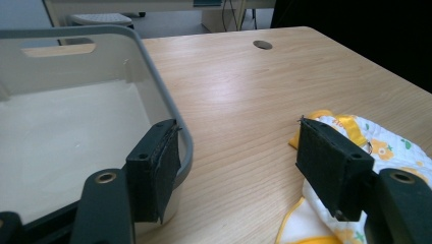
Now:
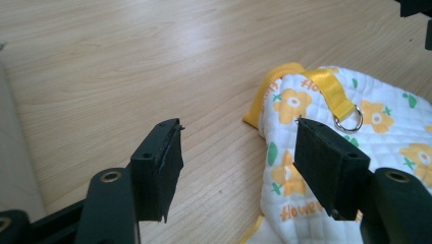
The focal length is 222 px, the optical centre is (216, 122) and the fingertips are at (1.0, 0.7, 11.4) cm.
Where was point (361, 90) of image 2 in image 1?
[371, 132]
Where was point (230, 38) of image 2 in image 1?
[279, 90]
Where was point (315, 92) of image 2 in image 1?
[340, 127]
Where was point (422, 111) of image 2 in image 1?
[415, 152]
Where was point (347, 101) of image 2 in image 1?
[362, 136]
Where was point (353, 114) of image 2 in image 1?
[365, 145]
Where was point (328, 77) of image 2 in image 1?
[350, 120]
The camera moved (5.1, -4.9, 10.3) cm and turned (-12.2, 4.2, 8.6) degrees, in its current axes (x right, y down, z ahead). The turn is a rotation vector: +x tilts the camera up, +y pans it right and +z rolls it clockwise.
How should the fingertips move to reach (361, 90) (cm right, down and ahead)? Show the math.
In image 1: (371, 132)
Lens distortion: small
Corrected for the turn = (371, 132) rotated by (12.2, -4.2, -8.6) degrees = (347, 63)
Parallax in y = 63 - 90 = -27 px
Pixels from centre = 63 - 122 = -59 px
Depth = (focal length × move down - pixels from centre × move ahead) / parallax = (222 × (-4.9) - (-59) × 10.3) / (-27) = (-1087.8 - (-607.7)) / (-27) = -480.1 / (-27) = 17.8 cm
Right of the camera = (x - centre x) × depth / focal length = (361 - 216) × 17.8 / 222 = 11.6 cm
Down from the camera = (y - centre y) × depth / focal length = (90 - 122) × 17.8 / 222 = -2.6 cm
From the fingertips = (right, down, depth) - fingertips = (11.6, -2.6, 17.8) - (1.0, 0.7, 11.4) = (10.6, -3.3, 6.4) cm
Between the fingers? no
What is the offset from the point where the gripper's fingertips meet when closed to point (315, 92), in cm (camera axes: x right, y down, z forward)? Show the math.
In image 1: (340, 127)
Lens distortion: small
Corrected for the turn = (340, 127) rotated by (12.2, -4.2, -8.6) degrees = (318, 63)
Parallax in y = 63 - 92 = -29 px
Pixels from centre = 63 - 122 = -59 px
Depth = (focal length × move down - pixels from centre × move ahead) / parallax = (222 × (-4.9) - (-59) × 10.3) / (-29) = (-1087.8 - (-607.7)) / (-29) = -480.1 / (-29) = 16.6 cm
Right of the camera = (x - centre x) × depth / focal length = (315 - 216) × 16.6 / 222 = 7.4 cm
Down from the camera = (y - centre y) × depth / focal length = (92 - 122) × 16.6 / 222 = -2.2 cm
From the fingertips = (right, down, depth) - fingertips = (7.4, -2.2, 16.6) - (1.0, 0.7, 11.4) = (6.4, -2.9, 5.2) cm
Between the fingers? no
